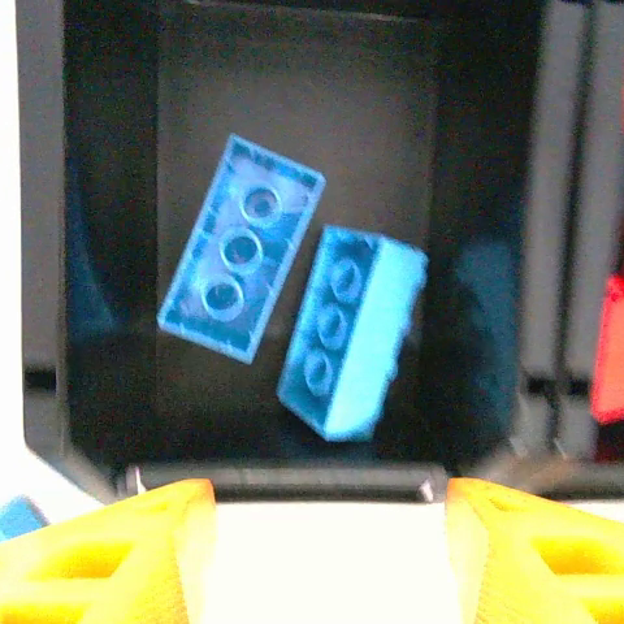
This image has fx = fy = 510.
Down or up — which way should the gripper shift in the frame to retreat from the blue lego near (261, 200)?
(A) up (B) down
(B)
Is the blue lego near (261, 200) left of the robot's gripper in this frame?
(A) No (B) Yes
(B)
